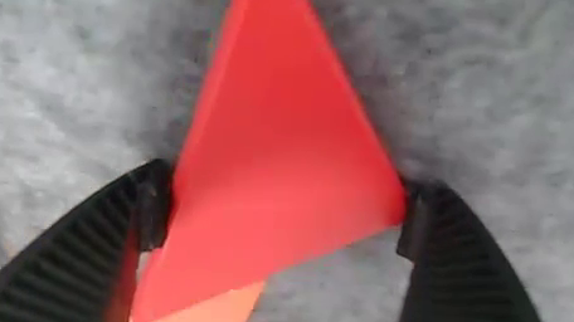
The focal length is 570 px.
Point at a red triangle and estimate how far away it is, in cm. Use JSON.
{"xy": [286, 179], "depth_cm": 11.1}
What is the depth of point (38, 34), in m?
0.10
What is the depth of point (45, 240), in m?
0.10
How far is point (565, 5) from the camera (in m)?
0.10
